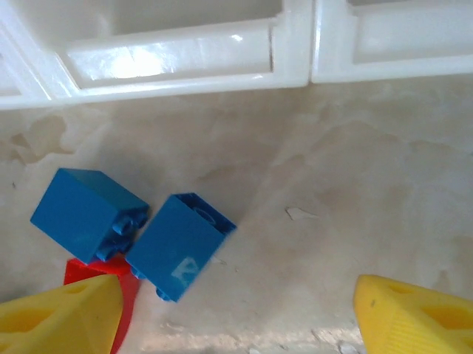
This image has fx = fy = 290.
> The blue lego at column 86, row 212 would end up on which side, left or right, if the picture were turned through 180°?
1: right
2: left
1
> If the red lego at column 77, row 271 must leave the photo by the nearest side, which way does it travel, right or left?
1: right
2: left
2
